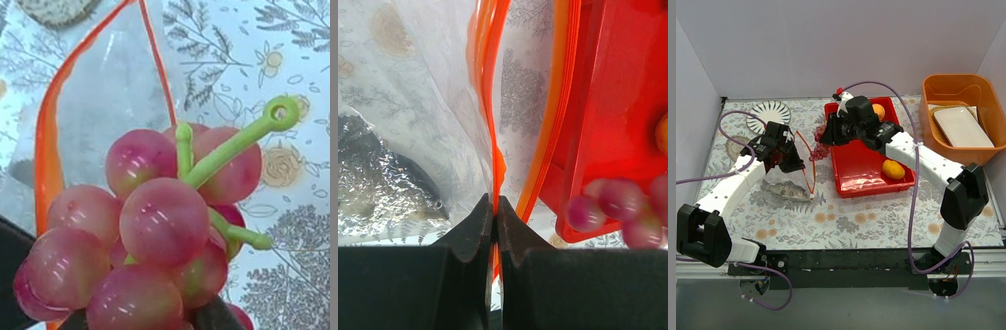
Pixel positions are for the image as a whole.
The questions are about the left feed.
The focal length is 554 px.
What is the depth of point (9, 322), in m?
0.236
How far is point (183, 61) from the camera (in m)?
0.406
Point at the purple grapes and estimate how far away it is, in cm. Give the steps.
Location: (145, 257)
Endpoints: (34, 245), (218, 293)
Apparent size = √((218 − 34)² + (293 − 245)²) = 190 px
Actual size ≈ 4.3 cm
Distance = focal length × actual size / apparent size = 554 × 4.3 / 190 = 12.5 cm
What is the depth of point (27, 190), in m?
0.468
